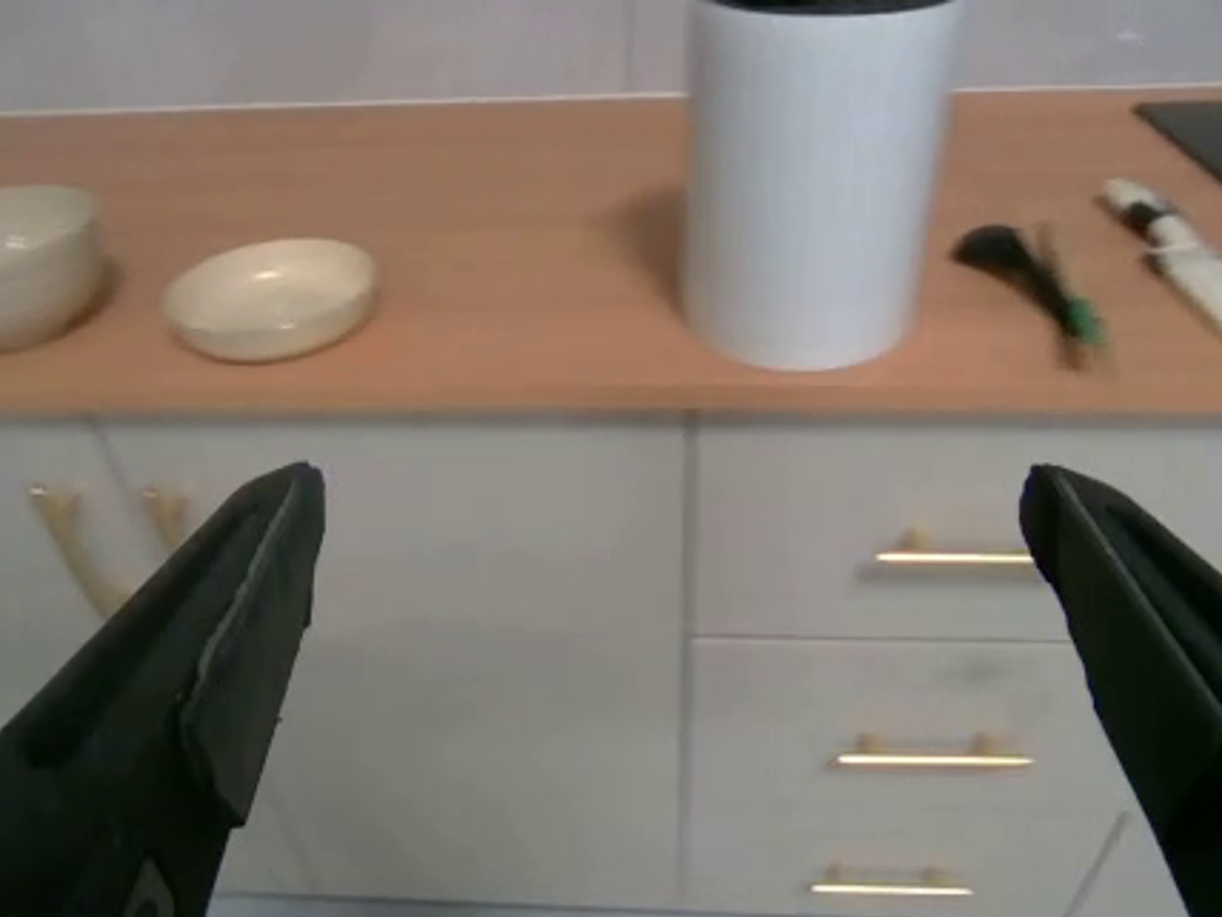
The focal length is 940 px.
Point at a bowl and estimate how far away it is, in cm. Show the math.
Pixel: (275, 298)
Endpoints: (164, 301), (372, 301)
Span in the image = 372 - 164 = 208 px
Real span ~ 12.7 cm
Distance = focal length * real span / span in the image = 940 * 12.7 / 208 = 57.4 cm
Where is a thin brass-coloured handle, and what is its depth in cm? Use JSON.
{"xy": [167, 504], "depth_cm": 60.1}
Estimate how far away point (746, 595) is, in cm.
62.5
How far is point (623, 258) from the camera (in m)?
0.64
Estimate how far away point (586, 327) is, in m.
0.56
